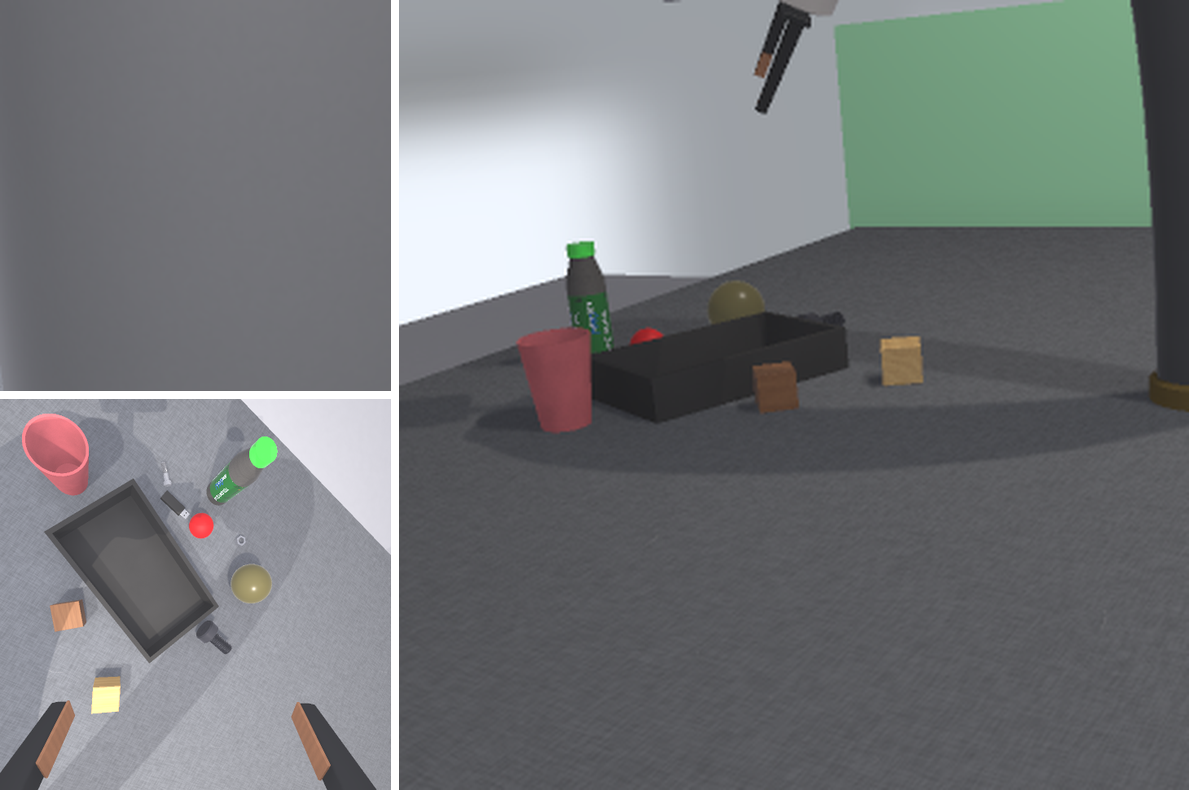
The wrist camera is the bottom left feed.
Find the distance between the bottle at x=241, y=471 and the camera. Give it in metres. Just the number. 0.296
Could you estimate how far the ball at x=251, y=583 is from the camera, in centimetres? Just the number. 35.4
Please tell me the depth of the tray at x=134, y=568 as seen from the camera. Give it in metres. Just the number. 0.349
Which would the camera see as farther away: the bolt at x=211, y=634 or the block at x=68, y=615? bolt
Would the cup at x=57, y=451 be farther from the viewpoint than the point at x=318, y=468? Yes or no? no
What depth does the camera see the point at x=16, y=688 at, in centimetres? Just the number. 30.3
